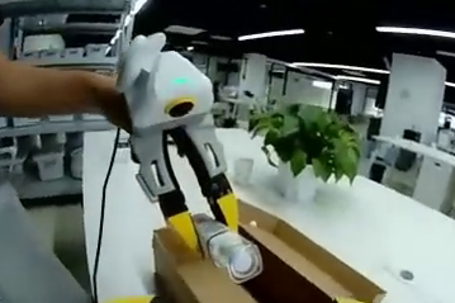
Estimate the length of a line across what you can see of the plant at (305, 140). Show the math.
True size ≈ 35.1 cm
Opposite edges: (249, 130), (358, 150)
Size in pixels = √((358 - 249)² + (150 - 130)²) = 111 px
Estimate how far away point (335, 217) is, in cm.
77.0
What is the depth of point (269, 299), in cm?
40.7
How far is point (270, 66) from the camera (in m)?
6.086
